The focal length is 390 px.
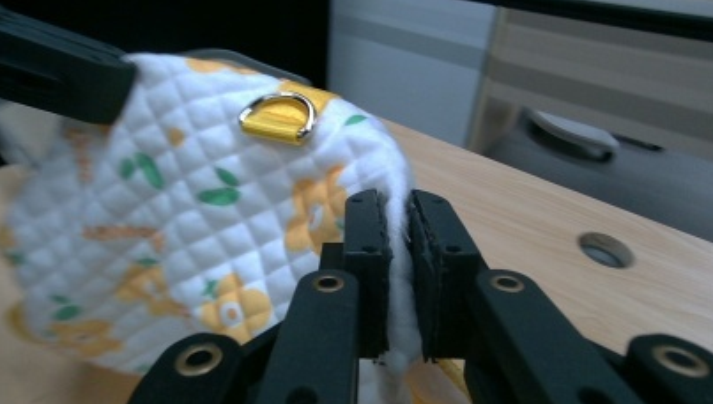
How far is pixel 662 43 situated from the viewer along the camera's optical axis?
3.265 feet

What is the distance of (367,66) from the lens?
155.6 centimetres

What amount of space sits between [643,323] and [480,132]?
120.8 cm

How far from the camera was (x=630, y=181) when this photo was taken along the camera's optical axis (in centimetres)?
144.7

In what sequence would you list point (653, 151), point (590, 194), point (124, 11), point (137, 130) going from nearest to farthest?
point (137, 130) → point (124, 11) → point (590, 194) → point (653, 151)

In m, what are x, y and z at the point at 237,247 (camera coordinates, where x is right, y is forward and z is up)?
(-0.045, 0.148, -0.017)

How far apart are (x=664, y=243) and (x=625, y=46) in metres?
0.934

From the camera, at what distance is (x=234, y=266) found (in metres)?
0.146

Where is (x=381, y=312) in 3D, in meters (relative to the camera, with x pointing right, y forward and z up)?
(0.005, 0.079, -0.023)

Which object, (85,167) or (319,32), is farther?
(319,32)

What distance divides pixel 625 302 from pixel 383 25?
1.344 meters

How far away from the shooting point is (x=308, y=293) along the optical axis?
0.066 metres

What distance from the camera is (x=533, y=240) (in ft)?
1.208

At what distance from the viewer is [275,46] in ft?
4.603

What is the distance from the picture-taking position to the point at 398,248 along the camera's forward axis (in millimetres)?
95

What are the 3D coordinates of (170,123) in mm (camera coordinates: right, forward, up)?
(-66, 137, 28)

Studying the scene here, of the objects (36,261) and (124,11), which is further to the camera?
(124,11)

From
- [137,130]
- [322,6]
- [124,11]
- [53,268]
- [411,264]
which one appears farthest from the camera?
[322,6]

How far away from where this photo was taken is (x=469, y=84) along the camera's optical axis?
1.333 meters

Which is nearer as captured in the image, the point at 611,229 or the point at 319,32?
the point at 611,229

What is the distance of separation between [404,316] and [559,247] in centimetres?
32.9

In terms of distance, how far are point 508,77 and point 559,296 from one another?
1.130 m

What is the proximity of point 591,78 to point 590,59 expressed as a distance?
0.188 feet
